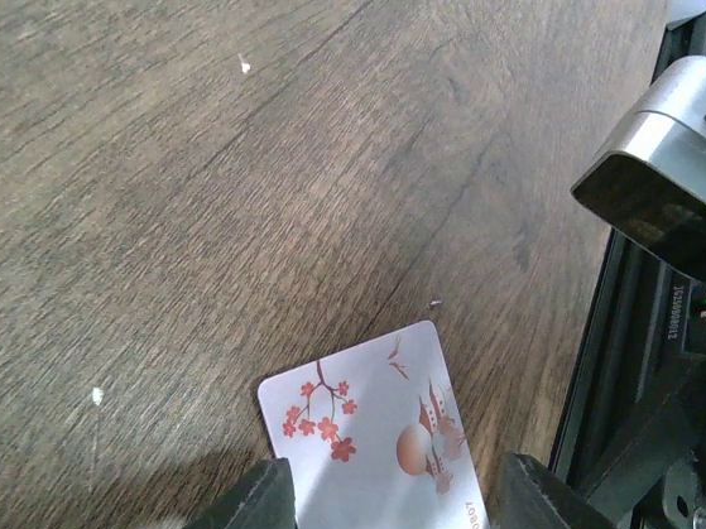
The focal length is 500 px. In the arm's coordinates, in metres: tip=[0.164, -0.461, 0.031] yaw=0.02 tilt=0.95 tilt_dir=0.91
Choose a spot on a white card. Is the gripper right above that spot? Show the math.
White card: pixel (365, 422)
Spot straight below the gripper: (336, 480)
Offset right in the image ≈ 0.007 m
Offset up in the image ≈ 0.013 m
Image right, in the arm's axes = (cos(yaw), sin(yaw)) = (cos(0.02), sin(0.02)) = (1.000, 0.020)
Image up, in the arm's axes = (-sin(yaw), cos(yaw)) = (-0.020, 1.000)
Move = offset right × image right + offset up × image up = 0.007 × (1.000, 0.020) + 0.013 × (-0.020, 1.000) = (0.007, 0.013) m
Target = tip + move = (0.164, -0.461) + (0.007, 0.013) = (0.171, -0.448) m
Distance to move = √(0.007² + 0.013²) = 0.015 m
Lined up (within 0.02 m)? 0.015 < 0.02, so yes
